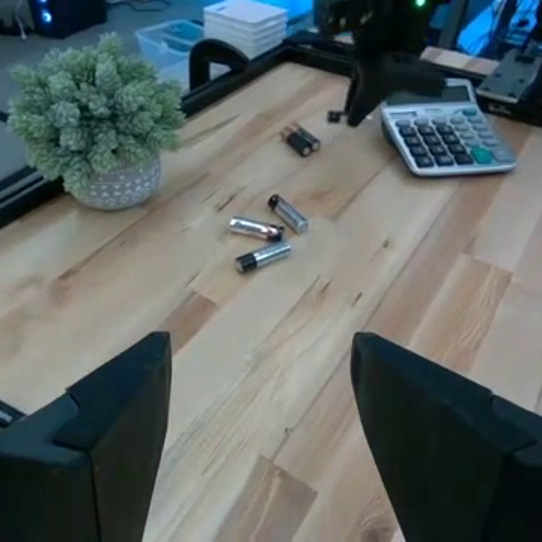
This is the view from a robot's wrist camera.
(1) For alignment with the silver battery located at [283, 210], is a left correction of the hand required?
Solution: no
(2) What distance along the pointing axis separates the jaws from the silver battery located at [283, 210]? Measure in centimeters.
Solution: approx. 36 centimeters
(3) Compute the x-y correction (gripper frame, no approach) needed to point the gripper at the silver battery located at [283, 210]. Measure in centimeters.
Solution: right: 5 centimeters; down: 4 centimeters
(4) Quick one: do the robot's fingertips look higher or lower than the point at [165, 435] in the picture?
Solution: higher
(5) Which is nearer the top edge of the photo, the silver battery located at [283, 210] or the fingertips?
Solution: the silver battery located at [283, 210]
